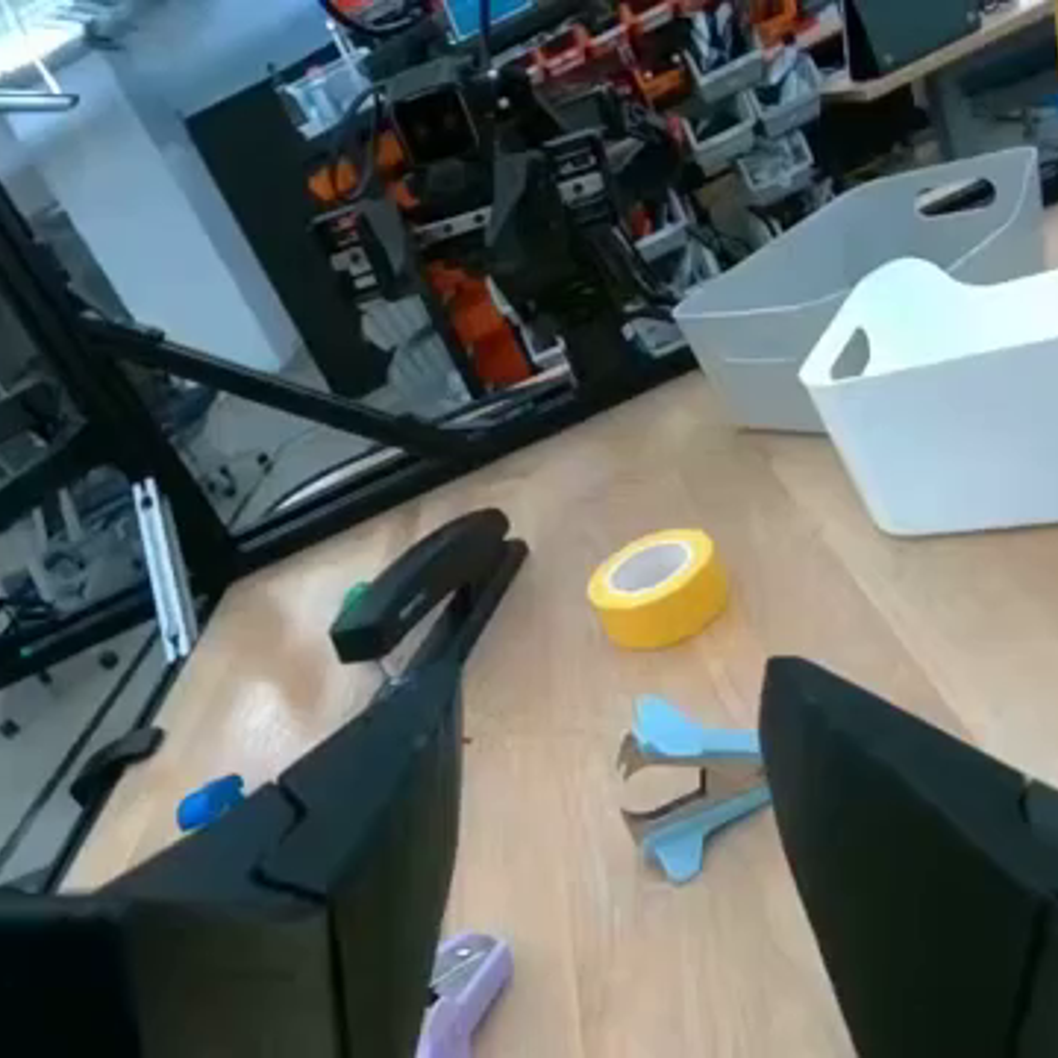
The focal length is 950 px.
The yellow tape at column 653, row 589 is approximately 5.8 cm in width.
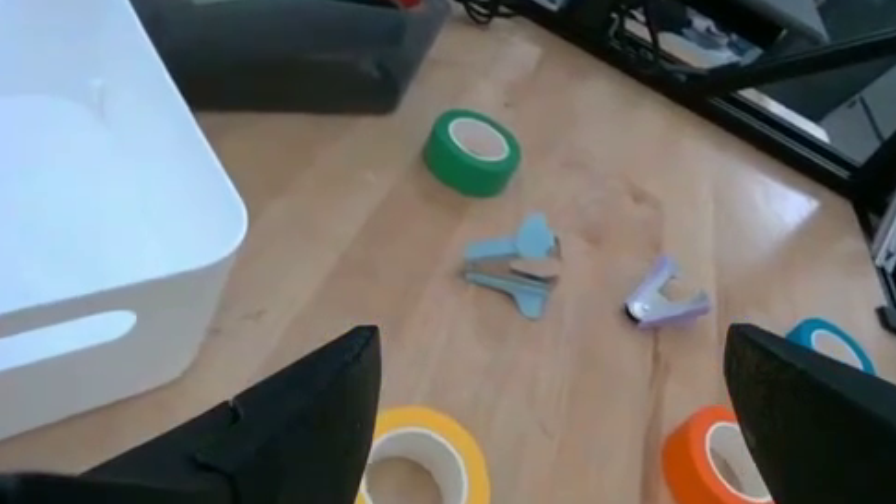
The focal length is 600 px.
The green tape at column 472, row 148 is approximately 5.7 cm in width.
